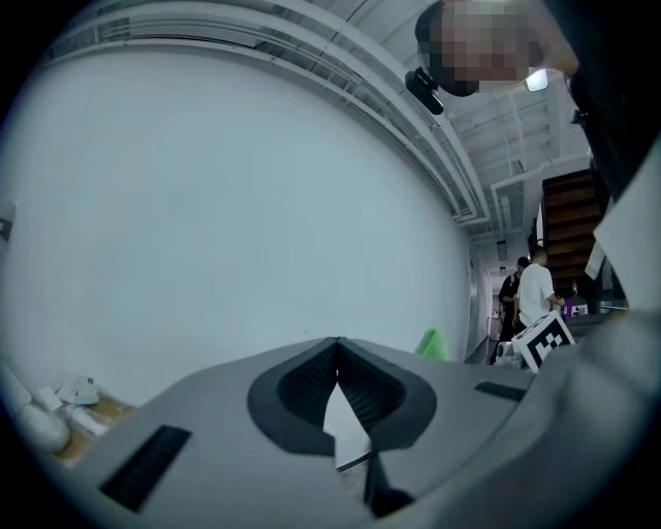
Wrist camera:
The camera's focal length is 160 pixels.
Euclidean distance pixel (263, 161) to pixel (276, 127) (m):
0.27
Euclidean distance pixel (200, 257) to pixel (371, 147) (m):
1.36
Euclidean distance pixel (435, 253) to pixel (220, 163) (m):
1.77
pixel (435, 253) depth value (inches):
55
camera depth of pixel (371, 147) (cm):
108
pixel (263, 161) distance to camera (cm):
60
